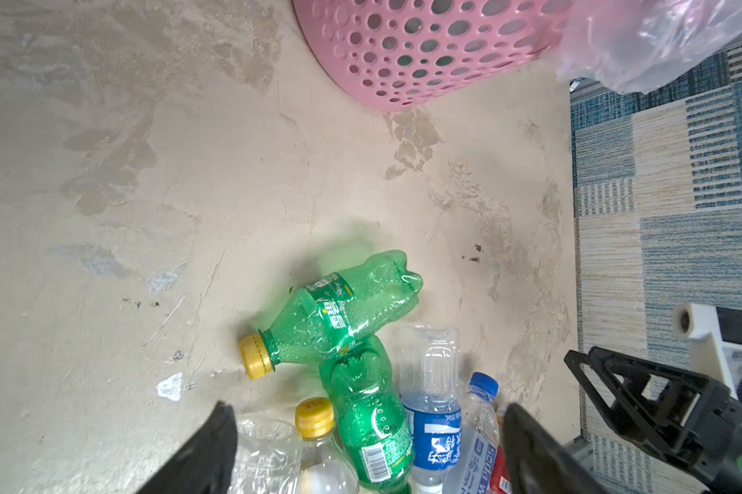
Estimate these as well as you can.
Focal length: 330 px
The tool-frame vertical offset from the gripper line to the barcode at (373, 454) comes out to 18.4 cm down.
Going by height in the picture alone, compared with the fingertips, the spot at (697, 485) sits lower.
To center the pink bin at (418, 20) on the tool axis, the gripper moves 4.0 cm right and 10.9 cm up.
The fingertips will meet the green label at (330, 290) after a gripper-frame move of 2.9 cm left, 7.1 cm down and 15.6 cm forward.
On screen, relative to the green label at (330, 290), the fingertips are lower.
